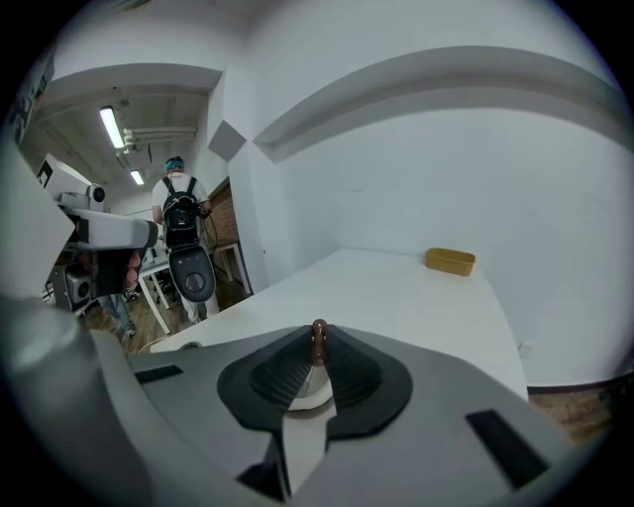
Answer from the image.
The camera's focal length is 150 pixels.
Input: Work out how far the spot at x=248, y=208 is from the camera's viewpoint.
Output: About 0.969 metres.
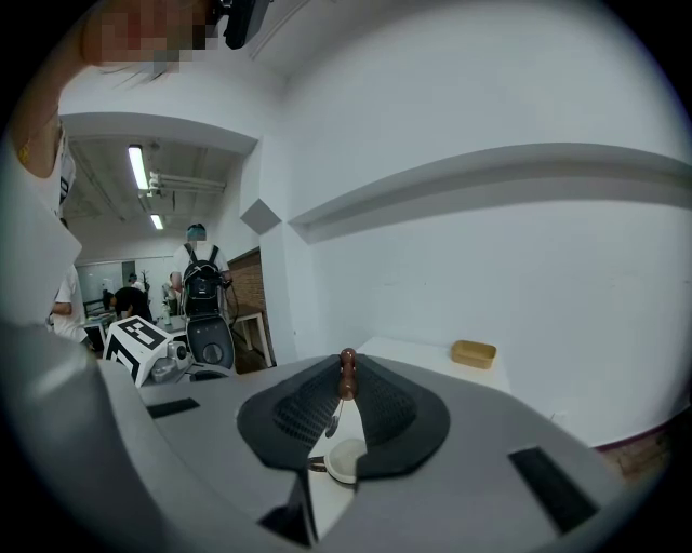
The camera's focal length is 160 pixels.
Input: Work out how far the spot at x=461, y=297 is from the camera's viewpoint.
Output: About 0.588 metres.
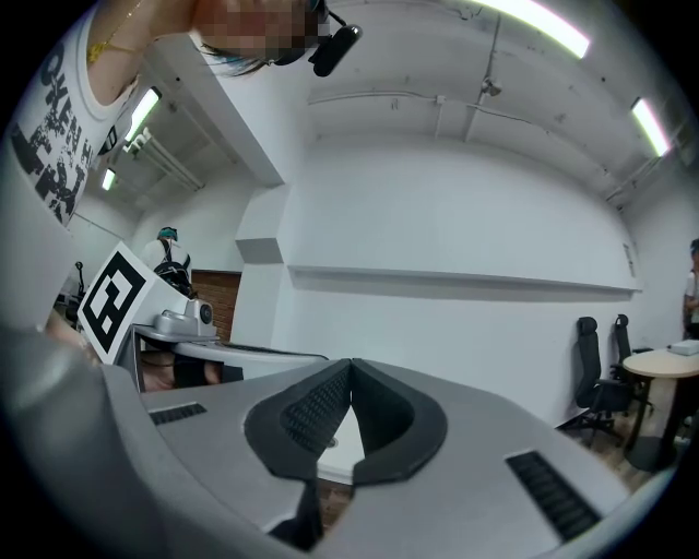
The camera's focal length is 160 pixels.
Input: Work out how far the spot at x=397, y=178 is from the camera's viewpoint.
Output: About 1.274 metres.
